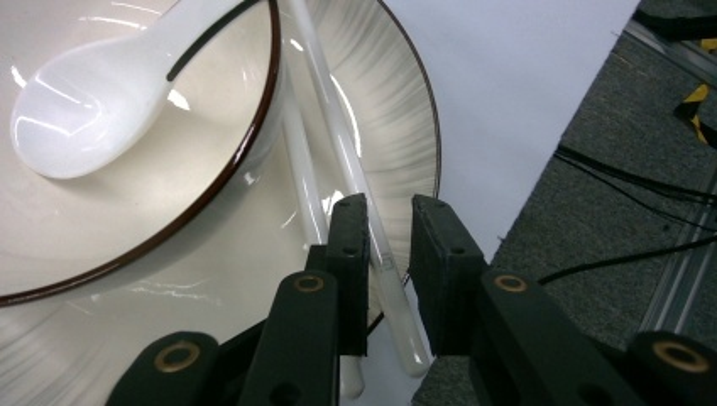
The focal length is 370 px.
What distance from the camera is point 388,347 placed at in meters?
0.136

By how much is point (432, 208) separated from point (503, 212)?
0.075 m

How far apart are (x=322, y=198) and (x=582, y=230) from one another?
2.989 feet

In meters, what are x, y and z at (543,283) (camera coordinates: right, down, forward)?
(0.416, 0.181, 0.820)

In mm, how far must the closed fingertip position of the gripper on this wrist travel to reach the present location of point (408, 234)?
8

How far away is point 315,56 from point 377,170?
1.98 inches

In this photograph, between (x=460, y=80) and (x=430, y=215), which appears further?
(x=460, y=80)

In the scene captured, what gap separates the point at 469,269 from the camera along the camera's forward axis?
0.240 feet

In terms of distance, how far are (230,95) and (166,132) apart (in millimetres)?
27

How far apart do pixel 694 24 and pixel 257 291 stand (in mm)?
1291

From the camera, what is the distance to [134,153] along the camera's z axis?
0.131 m

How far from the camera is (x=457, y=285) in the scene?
74 millimetres

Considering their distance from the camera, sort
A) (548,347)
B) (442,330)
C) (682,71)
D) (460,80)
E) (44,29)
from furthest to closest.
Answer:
1. (682,71)
2. (460,80)
3. (44,29)
4. (442,330)
5. (548,347)

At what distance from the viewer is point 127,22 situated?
122mm

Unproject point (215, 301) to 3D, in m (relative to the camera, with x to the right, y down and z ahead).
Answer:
(-0.050, 0.035, 0.130)

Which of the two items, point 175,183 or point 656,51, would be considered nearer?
point 175,183

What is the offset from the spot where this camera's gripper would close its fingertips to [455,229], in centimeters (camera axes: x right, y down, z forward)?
(1.3, -0.1, -2.9)

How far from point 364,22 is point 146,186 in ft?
0.331

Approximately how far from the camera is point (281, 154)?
0.138 m

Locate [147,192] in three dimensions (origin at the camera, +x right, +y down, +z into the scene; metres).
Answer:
(-0.075, -0.004, 0.130)

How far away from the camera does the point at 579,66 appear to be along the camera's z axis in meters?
0.174

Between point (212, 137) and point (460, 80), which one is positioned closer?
point (212, 137)

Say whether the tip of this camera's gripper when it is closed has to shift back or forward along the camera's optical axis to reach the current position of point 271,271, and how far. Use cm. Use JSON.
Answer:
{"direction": "forward", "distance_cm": 2.1}

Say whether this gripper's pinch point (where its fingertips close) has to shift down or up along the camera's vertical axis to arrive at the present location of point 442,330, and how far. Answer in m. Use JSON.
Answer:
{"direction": "down", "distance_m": 0.020}

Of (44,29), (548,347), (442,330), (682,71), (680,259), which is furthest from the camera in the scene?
(682,71)

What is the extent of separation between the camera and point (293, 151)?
0.121 metres

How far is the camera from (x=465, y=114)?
0.162m
